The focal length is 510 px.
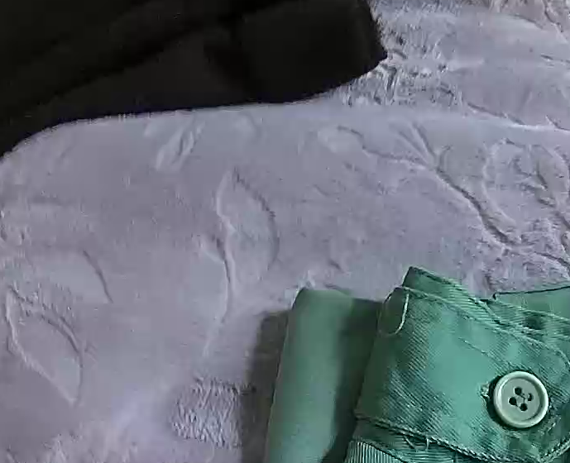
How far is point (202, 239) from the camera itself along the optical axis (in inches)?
6.77

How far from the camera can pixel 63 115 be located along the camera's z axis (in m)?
0.227

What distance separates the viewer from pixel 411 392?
4.34 inches

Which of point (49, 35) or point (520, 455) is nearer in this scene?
point (520, 455)

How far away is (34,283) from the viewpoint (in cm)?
17.0

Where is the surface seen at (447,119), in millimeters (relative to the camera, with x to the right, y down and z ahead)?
(62, -46, 192)

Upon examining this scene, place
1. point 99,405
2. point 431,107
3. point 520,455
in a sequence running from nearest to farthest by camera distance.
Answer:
point 520,455 → point 99,405 → point 431,107

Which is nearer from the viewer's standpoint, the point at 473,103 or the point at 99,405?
the point at 99,405

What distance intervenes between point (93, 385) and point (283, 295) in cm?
6.5

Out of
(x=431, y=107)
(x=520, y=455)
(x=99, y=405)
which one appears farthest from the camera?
(x=431, y=107)

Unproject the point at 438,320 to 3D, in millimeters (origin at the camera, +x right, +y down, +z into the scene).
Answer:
(38, 21, 121)

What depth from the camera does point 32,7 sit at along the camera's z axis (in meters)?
0.228

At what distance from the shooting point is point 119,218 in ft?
0.598

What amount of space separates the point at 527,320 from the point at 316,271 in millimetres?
65

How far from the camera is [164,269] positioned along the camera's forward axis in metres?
0.167

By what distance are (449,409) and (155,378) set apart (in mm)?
86

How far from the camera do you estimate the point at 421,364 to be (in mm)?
114

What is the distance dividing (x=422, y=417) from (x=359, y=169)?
98 millimetres

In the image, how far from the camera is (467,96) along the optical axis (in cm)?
22.0

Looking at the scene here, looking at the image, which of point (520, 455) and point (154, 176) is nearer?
point (520, 455)

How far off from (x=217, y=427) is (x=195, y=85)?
15.2cm

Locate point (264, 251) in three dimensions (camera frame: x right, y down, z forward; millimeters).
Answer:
(-7, 6, 166)

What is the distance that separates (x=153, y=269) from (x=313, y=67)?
12.0 cm
